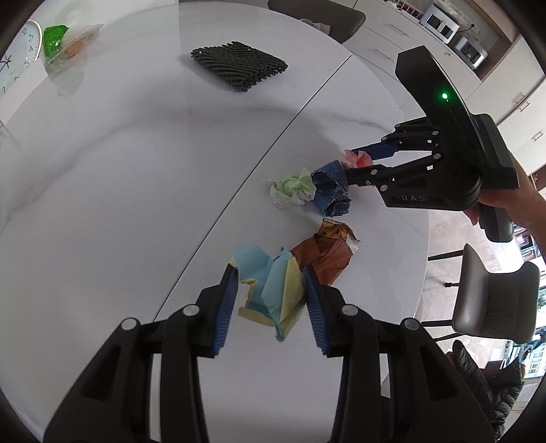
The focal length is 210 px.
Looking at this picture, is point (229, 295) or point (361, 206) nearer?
point (229, 295)

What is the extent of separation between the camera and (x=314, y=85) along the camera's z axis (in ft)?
0.894

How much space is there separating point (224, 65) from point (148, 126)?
0.128 m

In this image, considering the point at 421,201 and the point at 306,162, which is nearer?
the point at 421,201

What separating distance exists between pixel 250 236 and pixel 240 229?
0.035 ft

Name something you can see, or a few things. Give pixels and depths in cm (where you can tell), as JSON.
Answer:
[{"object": "white table", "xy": [119, 170], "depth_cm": 17.3}, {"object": "clock", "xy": [17, 68]}, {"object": "pink paper", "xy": [357, 157], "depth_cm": 20.7}, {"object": "grey chair", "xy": [495, 300]}]

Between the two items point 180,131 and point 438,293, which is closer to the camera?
point 180,131

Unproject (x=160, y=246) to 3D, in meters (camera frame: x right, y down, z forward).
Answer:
(-0.093, 0.021, 0.162)

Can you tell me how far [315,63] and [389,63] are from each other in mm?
1616

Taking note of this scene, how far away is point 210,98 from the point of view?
0.222 m

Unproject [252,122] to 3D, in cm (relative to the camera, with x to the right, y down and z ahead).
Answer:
(-2.0, -11.3, 22.1)

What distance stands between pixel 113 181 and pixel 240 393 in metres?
0.233

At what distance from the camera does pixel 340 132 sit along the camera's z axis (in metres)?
0.245

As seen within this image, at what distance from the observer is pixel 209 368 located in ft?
0.454

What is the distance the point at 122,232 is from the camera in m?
0.157

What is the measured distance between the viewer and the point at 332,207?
0.187 metres

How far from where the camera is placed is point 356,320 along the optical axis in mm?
68

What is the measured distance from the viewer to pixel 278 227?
0.617 ft
